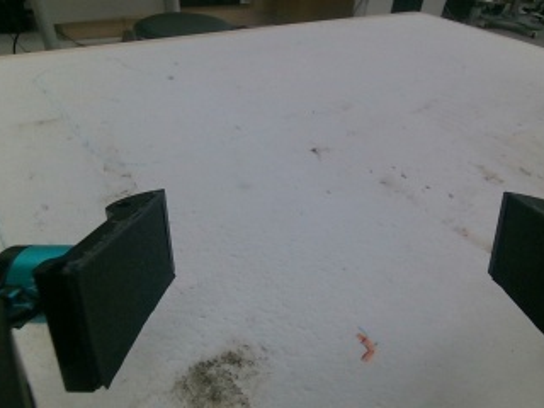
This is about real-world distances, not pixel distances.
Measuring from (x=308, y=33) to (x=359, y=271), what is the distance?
387 mm

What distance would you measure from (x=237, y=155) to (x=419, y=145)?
131 millimetres

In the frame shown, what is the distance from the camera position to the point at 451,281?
0.162 metres

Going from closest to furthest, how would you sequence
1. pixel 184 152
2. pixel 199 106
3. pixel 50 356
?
pixel 50 356 → pixel 184 152 → pixel 199 106

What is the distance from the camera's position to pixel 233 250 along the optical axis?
170 millimetres

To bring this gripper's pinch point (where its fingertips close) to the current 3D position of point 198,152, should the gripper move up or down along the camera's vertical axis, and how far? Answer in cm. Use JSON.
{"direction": "up", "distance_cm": 4.0}

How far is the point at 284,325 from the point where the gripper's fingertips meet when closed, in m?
0.050

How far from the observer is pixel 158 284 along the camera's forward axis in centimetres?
9.1

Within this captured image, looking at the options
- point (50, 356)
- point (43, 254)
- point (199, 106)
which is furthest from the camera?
point (199, 106)

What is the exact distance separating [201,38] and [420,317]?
0.373 metres

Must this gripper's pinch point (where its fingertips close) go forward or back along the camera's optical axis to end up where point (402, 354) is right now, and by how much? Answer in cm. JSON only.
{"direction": "forward", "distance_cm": 2.2}

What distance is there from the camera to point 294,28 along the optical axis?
47.6cm

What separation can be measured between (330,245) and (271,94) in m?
0.175

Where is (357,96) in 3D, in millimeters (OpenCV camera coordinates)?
(76, -95, 320)

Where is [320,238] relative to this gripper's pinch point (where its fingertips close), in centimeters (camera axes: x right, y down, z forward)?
(0.6, 1.0, 6.7)

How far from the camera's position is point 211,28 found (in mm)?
1154

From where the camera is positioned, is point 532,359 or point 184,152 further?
point 184,152

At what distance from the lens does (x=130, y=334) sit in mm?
78

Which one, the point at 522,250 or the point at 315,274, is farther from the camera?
the point at 315,274

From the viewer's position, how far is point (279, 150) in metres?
0.240

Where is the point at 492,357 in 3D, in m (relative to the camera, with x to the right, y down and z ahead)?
(0.084, 0.059, 0.135)

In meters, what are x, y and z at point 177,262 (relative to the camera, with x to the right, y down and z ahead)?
(-0.040, 0.025, 0.163)

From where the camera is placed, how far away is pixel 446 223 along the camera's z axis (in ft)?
0.635

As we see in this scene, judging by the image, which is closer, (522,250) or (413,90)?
(522,250)

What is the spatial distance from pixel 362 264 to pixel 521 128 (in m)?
0.229

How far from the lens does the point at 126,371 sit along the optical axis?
0.126 m

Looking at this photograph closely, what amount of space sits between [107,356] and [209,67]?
1.041 ft
